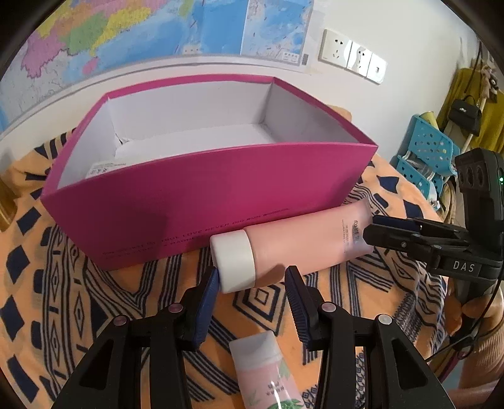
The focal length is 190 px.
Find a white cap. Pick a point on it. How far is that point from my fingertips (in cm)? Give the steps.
Where the fingertips would meet: pixel (252, 271), depth ≈ 13.1 cm
White cap: pixel (231, 250), depth ≈ 12.4 cm
Forward = object depth - fingertip depth = 12.4 - 13.1 = -0.7 cm
Right of the fingertips ≈ -1.3 cm
Down from the fingertips ≈ -1.6 cm
Total distance = √(forward² + right² + down²) = √((-0.7)² + (-1.3)² + (-1.6)²) = 2.2 cm
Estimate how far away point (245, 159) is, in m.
0.11
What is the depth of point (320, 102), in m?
0.21
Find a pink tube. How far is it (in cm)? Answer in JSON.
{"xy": [254, 256], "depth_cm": 12.7}
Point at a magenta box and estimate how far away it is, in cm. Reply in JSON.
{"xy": [207, 155], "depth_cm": 10.0}
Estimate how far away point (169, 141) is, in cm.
27.4
